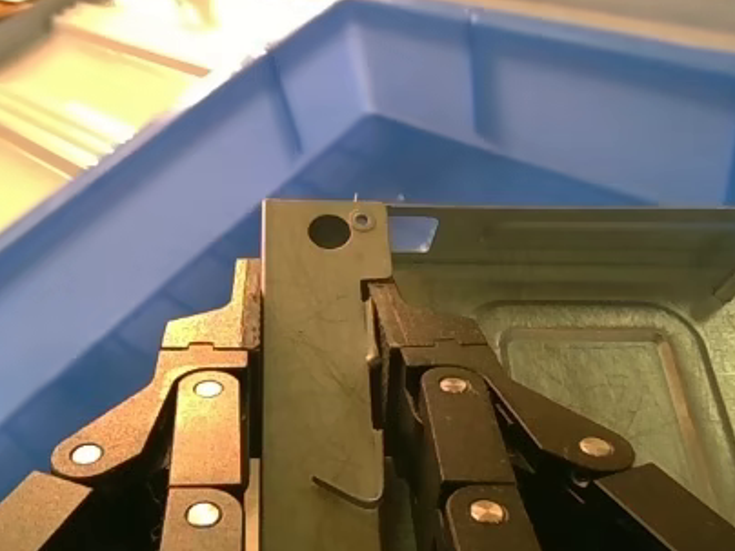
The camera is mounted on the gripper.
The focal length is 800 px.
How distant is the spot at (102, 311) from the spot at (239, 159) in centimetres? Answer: 9.8 cm
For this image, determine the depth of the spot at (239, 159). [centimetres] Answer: 38.1 cm
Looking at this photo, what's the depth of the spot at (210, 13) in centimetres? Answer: 59.3 cm
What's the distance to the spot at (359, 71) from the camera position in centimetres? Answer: 41.7 cm
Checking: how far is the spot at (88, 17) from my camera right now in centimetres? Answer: 61.3 cm
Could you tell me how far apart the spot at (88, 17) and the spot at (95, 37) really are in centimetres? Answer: 4.1 cm
